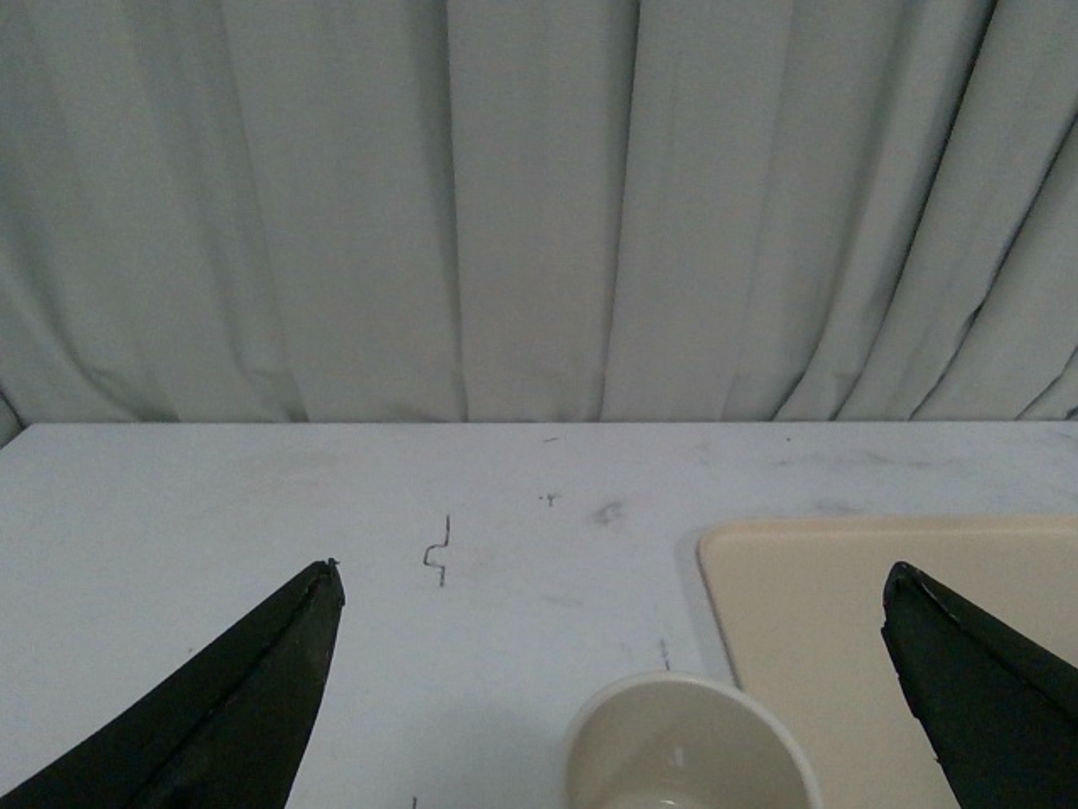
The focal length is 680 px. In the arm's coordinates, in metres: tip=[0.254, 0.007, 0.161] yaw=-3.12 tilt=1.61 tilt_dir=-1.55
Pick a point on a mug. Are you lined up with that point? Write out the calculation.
Mug: pixel (664, 740)
Going straight down, the gripper lands: below the picture
Gap right in the picture: about 0.053 m
Gap up in the picture: about 0.118 m
Picture right, in the arm's axes = (cos(yaw), sin(yaw)) = (cos(-3.12), sin(-3.12)) = (-1.000, -0.022)
Picture up, in the arm's axes = (-sin(yaw), cos(yaw)) = (0.022, -1.000)
Move = gap right * picture right + gap up * picture up = 0.053 * (-1.000, -0.022) + 0.118 * (0.022, -1.000) = (-0.050, -0.119) m
Goal = tip + move = (0.254, 0.007) + (-0.050, -0.119) = (0.204, -0.112) m
Distance to move = sqrt((-0.050)^2 + (-0.119)^2) = 0.129 m
Lined up (within 0.02 m)? 0.129 >= 0.02, so no
